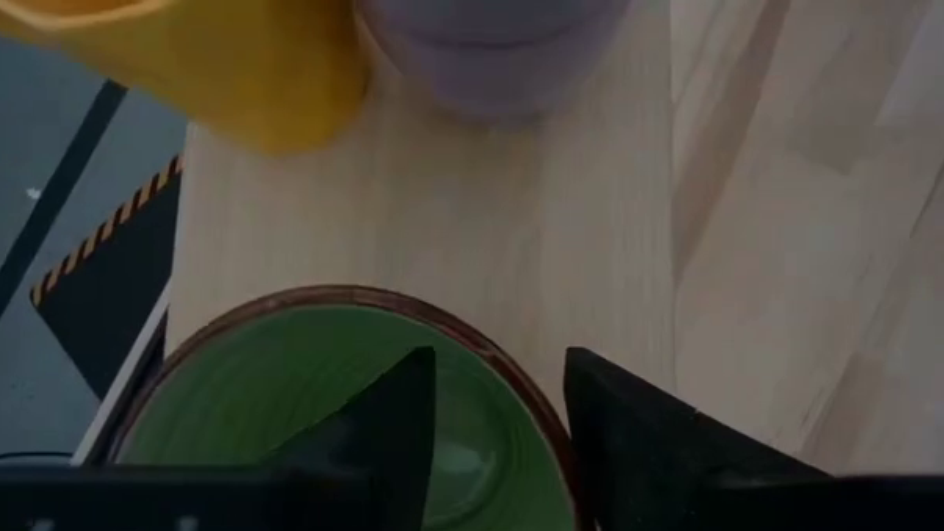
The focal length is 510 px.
Q: Current distance from fingertips to the lilac ribbed mug? (in metres)
A: I'd put it at 0.08 metres.
